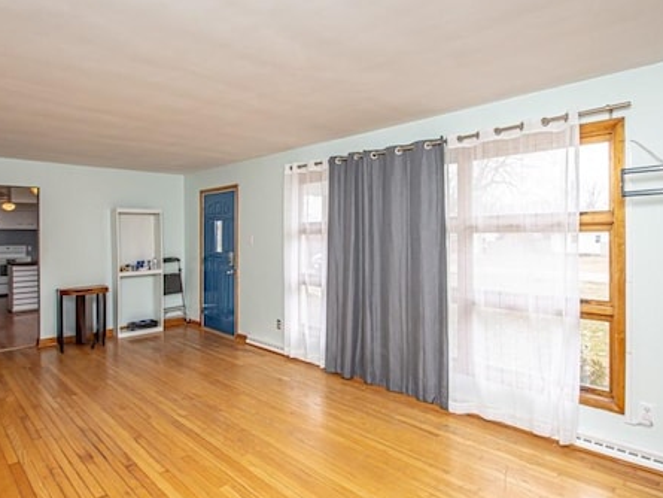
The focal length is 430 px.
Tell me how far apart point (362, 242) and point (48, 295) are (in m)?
4.41

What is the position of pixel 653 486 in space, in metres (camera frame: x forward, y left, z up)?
(2.51, -1.81, -1.33)

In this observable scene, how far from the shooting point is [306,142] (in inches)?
183

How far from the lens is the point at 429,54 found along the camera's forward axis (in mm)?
2363

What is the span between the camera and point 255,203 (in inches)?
221

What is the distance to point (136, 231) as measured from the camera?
6.68 metres

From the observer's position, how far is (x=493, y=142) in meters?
3.23

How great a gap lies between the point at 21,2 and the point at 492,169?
9.75 feet

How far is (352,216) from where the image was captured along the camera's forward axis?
4.25m

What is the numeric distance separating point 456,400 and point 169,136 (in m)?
3.58

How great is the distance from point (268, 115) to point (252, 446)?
253 centimetres

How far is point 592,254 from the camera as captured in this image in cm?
293

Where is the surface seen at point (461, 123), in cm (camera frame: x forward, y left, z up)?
(352, -107, 104)

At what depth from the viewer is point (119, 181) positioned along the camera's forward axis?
20.7ft

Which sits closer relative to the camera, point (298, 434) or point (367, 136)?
point (298, 434)

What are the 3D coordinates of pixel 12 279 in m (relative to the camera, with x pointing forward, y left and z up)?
(8.26, 6.16, -0.58)

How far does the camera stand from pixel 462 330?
3.49 metres

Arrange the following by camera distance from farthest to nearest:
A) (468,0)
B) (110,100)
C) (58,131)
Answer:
(58,131) → (110,100) → (468,0)

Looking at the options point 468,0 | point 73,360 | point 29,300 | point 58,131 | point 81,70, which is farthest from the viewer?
point 29,300

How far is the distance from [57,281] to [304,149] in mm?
3854

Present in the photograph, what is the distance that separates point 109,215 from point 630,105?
6.22 meters

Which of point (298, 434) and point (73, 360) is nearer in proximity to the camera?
point (298, 434)

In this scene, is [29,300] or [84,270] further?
[29,300]
